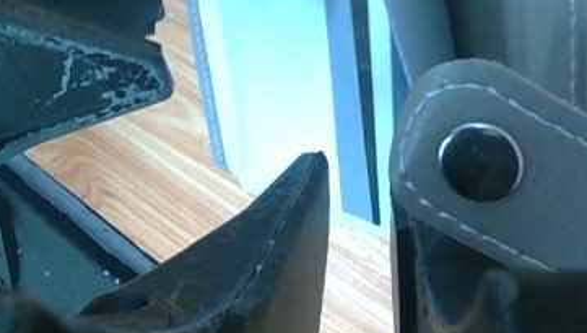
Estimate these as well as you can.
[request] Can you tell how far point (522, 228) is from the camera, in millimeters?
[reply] 93 mm.
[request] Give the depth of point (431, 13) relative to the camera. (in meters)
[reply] 0.13 m.
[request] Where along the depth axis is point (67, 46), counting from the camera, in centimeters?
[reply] 14 cm.
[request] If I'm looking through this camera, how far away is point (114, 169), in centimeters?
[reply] 30 cm.
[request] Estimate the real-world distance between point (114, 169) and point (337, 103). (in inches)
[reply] 6 in.
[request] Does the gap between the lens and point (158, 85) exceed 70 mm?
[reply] Yep.
